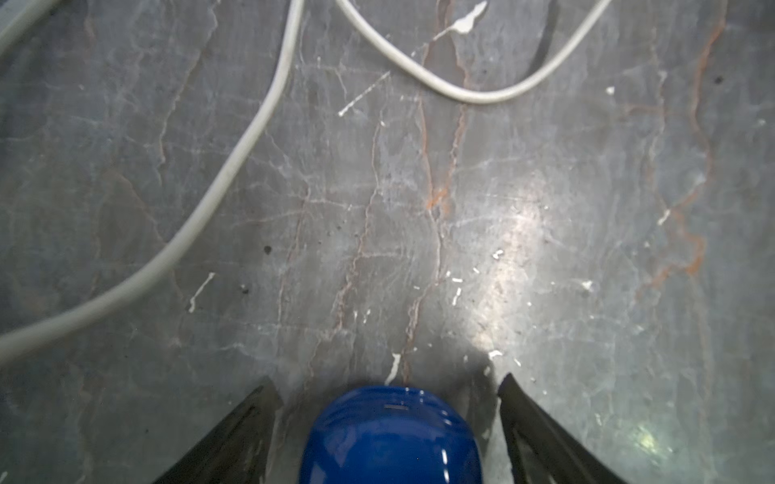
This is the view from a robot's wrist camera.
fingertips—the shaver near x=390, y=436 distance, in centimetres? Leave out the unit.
1.8
